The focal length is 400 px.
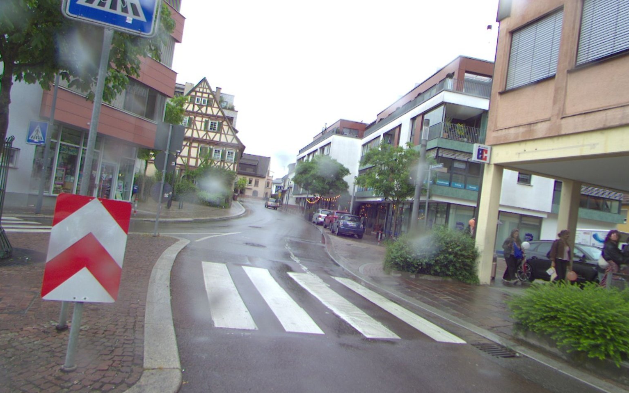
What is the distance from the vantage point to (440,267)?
10436mm

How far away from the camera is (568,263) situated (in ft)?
33.1

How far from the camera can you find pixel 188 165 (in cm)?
4478

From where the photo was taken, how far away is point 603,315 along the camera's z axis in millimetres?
5116

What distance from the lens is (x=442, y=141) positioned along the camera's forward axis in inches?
1029

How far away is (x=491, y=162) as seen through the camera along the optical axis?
10.6 meters

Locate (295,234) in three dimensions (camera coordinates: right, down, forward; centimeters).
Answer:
(-109, 200, 2231)

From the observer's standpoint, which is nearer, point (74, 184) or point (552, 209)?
point (74, 184)

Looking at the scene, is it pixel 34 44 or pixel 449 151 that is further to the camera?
pixel 449 151

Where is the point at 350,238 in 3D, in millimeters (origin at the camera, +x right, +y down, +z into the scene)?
(2262, 2566, 25551)

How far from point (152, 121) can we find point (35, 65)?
1911 cm

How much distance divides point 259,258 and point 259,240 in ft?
18.2

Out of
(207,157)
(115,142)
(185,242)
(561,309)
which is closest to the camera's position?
(561,309)

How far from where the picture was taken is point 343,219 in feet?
85.1

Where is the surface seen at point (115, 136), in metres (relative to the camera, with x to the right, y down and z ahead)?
(-9.15, -2.66, 18.48)

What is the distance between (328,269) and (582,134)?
6327 millimetres

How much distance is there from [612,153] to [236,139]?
4053cm

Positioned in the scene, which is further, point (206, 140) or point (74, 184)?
point (206, 140)

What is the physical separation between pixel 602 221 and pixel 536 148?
79.5 ft

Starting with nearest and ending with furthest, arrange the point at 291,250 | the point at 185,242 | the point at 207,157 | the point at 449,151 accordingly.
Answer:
1. the point at 185,242
2. the point at 291,250
3. the point at 449,151
4. the point at 207,157

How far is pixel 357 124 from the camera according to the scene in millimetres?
51957

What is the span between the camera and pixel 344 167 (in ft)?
139

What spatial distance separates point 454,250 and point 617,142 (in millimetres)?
4187
